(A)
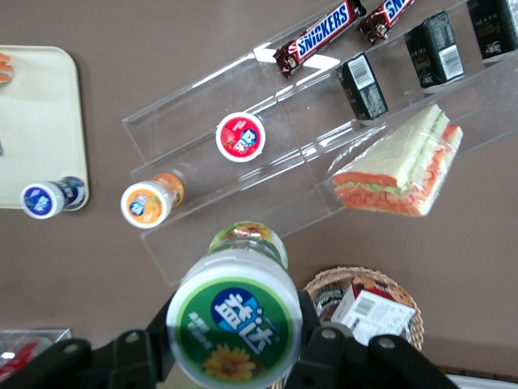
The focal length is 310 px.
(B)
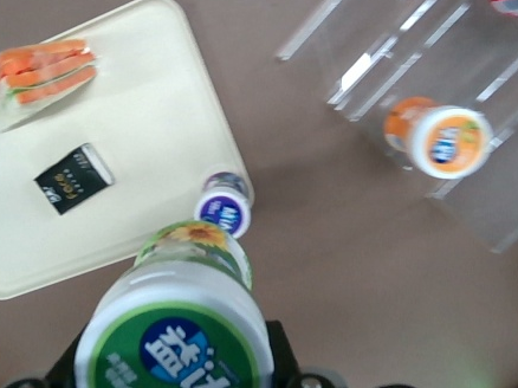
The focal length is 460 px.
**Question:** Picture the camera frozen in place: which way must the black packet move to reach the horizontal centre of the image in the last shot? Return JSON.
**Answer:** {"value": "right"}

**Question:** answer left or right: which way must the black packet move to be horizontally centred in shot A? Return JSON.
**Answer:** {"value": "left"}

